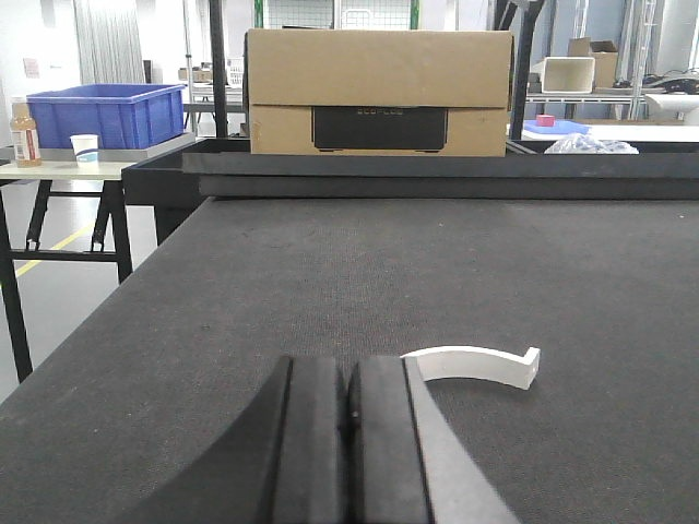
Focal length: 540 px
Query: Please report the distance between the lens and the spot at (318, 285). (Unit: centimetres) Just the number.
Result: 59.7
Query: What's the z-distance of the spot at (651, 369) from the camera? (Unit: centimetres) Just the number.
Result: 44.1
Query: what depth is the spot at (511, 424) at
(Unit: centimetres) Just the number.
Result: 37.5
Query: Say which is nearer to the lens: the spot at (482, 370) or the spot at (19, 499).
Result: spot at (19, 499)
Query: Could you figure out which of the spot at (559, 368) and the spot at (354, 169) is farther away?
Result: spot at (354, 169)
Query: Could you tell me how far apart the spot at (354, 169) and the spot at (19, 499) really are? (Unit: centimetres) Just the number.
Result: 72.3
